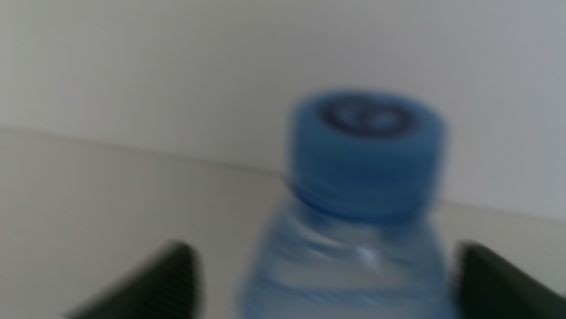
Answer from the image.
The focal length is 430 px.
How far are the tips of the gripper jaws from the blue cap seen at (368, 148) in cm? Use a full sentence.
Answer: The separation between the fingertips and the blue cap seen at (368, 148) measures 20.0 cm.
